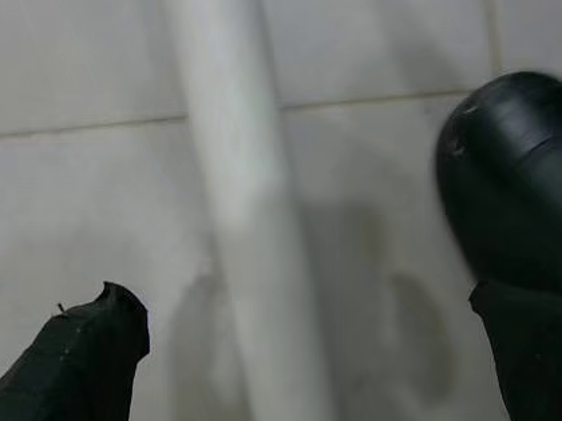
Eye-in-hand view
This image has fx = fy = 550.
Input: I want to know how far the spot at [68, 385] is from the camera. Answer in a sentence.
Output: The spot at [68, 385] sits about 7.0 cm away.
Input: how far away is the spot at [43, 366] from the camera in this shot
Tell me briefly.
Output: Somewhere near 7.1 cm.
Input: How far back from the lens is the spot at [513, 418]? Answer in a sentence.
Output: It's roughly 8.8 cm from the lens.
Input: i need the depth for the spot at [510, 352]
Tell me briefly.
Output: Estimated at 9.0 cm.
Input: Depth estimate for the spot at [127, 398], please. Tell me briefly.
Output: Somewhere near 9.2 cm.
